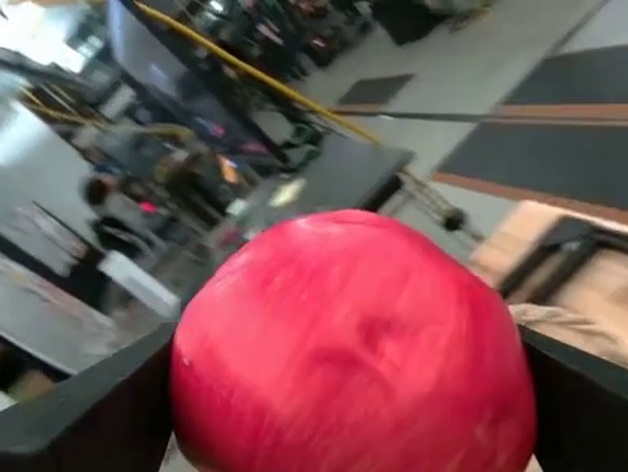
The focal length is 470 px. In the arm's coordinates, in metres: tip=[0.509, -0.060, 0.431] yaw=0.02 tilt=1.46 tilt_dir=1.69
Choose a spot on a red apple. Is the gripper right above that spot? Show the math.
Red apple: at (351, 359)
Going straight down, the gripper lands at: (348, 341)
Error right in the image: about 0.009 m
Error up in the image: about -0.026 m
Image right, in the arm's axes = (cos(yaw), sin(yaw)) = (cos(0.02), sin(0.02)) = (1.000, 0.020)
Image up, in the arm's axes = (-sin(yaw), cos(yaw)) = (-0.020, 1.000)
Move = error right * image right + error up * image up = 0.009 * (1.000, 0.020) + (-0.026) * (-0.020, 1.000) = (0.010, -0.026) m
Goal = tip + move = (0.509, -0.060) + (0.010, -0.026) = (0.519, -0.086) m
Distance to move = sqrt(0.010^2 + (-0.026)^2) = 0.028 m
Lined up (within 0.02 m)? 0.028 >= 0.02, so no
